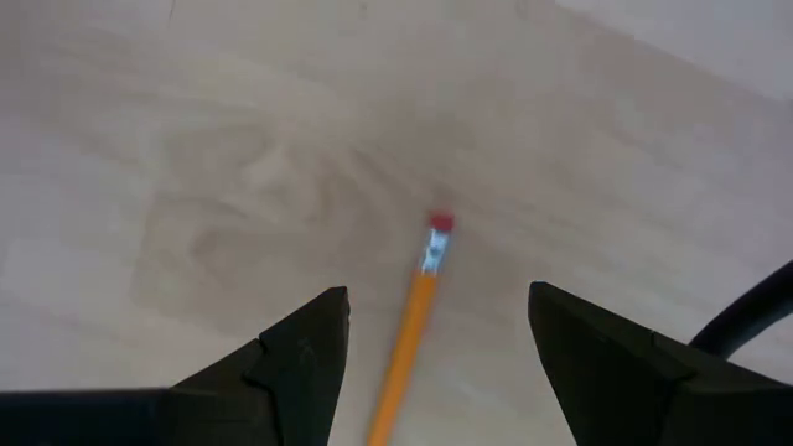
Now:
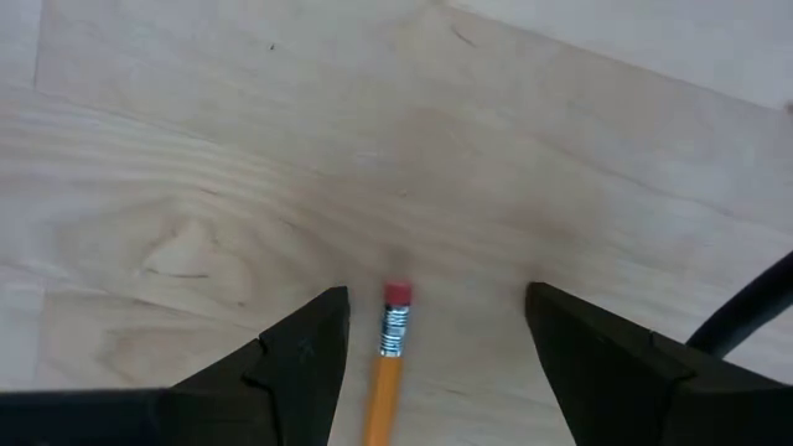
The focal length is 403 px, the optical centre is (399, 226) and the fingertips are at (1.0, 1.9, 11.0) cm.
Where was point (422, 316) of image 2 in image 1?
[459, 243]
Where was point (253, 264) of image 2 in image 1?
[325, 185]
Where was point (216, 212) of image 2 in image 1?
[299, 139]
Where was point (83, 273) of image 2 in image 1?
[186, 179]
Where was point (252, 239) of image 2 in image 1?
[326, 164]
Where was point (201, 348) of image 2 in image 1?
[274, 251]
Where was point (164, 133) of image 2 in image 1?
[266, 71]
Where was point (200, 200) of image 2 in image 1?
[288, 128]
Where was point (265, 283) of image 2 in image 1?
[333, 201]
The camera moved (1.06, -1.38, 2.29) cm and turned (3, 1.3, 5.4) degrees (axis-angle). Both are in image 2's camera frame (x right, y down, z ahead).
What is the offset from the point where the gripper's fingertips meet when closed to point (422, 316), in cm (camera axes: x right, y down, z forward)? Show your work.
Match in image 1: (459, 243)
Lens distortion: small
With the camera's turn undone = (459, 243) rotated by (-3, -1.3, -5.4) degrees = (452, 259)
Parallax in y = 259 − 316 = -57 px
Pixels from centre = 259 − 226 = 33 px
Depth = (focal length × move down − pixels from centre × move ahead) ÷ parallax = (403 × (-1.38) − 33 × 2.29) ÷ (-57) = (-556.14 − 75.57) ÷ (-57) = -631.71 ÷ (-57) = 11.1 cm
Right of the camera = (x − centre x) × depth ÷ focal length = (422 − 399) × 11.1 ÷ 403 = 0.6 cm
Down from the camera = (y − centre y) × depth ÷ focal length = (316 − 226) × 11.1 ÷ 403 = 2.5 cm
From the fingertips = (right, down, depth) − fingertips = (0.6, 2.5, 11.1) − (1.0, 1.9, 11.0) = (-0.4, 0.6, 0.1) cm
Between the fingers? yes
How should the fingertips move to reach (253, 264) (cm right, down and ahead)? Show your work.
Match in image 1: (325, 185)
Lens distortion: small
With the camera's turn undone = (325, 185) rotated by (-3, -1.3, -5.4) degrees = (313, 214)
Parallax in x = 313 − 253 = 60 px
Pixels from centre = 313 − 399 = -86 px
Depth = (focal length × move right − pixels from centre × move ahead) ÷ parallax = (403 × 1.06 − (-86) × 2.29) ÷ 60 = (427.18 − (-196.94)) ÷ 60 = 624.12 ÷ 60 = 10.4 cm
Right of the camera = (x − centre x) × depth ÷ focal length = (253 − 399) × 10.4 ÷ 403 = -3.8 cm
Down from the camera = (y − centre y) × depth ÷ focal length = (264 − 226) × 10.4 ÷ 403 = 1.0 cm
From the fingertips = (right, down, depth) − fingertips = (-3.8, 1.0, 10.4) − (1.0, 1.9, 11.0) = (-4.8, -0.9, -0.6) cm
Between the fingers? maybe
